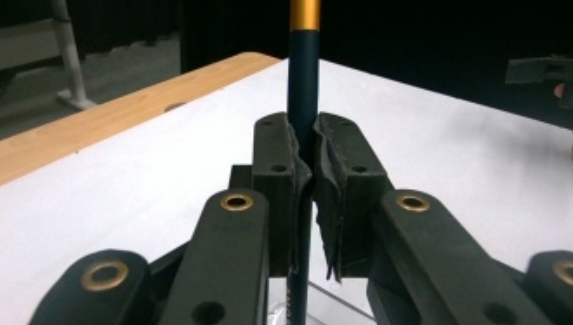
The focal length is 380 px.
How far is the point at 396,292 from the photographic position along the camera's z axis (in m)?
0.076

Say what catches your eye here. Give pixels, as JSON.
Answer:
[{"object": "shaft", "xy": [302, 87]}]

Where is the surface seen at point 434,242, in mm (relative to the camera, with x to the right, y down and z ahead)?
(26, 14, 66)

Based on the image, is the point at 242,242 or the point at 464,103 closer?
the point at 242,242

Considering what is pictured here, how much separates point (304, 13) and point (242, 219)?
6.8 cm

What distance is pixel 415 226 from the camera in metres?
0.070

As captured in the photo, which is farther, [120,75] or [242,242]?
[120,75]

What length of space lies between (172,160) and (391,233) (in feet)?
0.953

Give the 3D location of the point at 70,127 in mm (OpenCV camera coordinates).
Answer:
(-233, -37, 395)

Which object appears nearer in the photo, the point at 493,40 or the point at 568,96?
the point at 568,96

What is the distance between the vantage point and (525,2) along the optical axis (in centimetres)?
70.9

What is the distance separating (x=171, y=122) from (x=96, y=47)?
2262 mm

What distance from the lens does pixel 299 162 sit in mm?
101

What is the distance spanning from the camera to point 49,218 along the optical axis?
0.260 m

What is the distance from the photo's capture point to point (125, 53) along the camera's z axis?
2.469 metres

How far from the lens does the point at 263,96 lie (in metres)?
0.471

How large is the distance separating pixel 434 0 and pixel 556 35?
23.5cm

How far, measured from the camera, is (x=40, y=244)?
24.0cm
